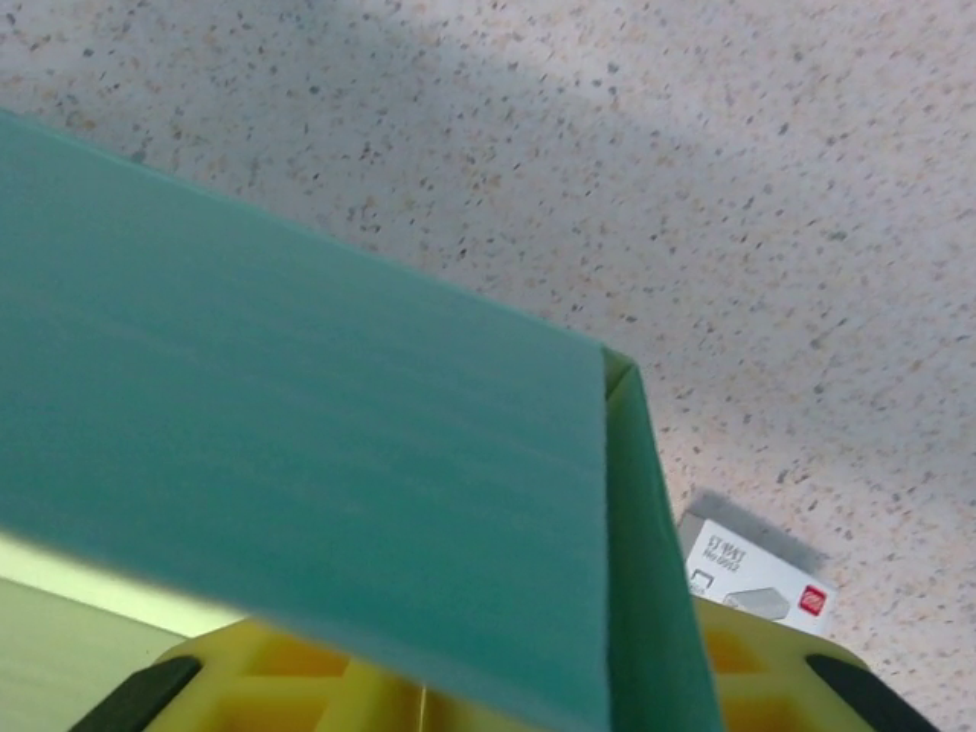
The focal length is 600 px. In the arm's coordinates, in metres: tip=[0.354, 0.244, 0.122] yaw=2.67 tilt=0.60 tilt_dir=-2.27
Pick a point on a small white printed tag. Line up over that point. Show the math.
Small white printed tag: pixel (755, 572)
Where the gripper would land: (499, 593)
Error right in the picture ≈ 0.101 m
Error up in the picture ≈ -0.019 m (measured parallel to the ground, though from here the point appears above the landing spot)
Picture right, in the arm's axes = (cos(yaw), sin(yaw)) = (cos(2.67), sin(2.67)) = (-0.891, 0.454)
Picture up, in the arm's axes = (-sin(yaw), cos(yaw)) = (-0.454, -0.891)
Move = error right × picture right + error up × picture up = 0.101 × (-0.891, 0.454) + (-0.019) × (-0.454, -0.891) = (-0.081, 0.063) m
New position = tip + move = (0.354, 0.244) + (-0.081, 0.063) = (0.273, 0.307) m
Length of the move = √((-0.081)² + 0.063²) = 0.103 m
Lined up already (within 0.02 m)? 0.103 ≥ 0.02, so no
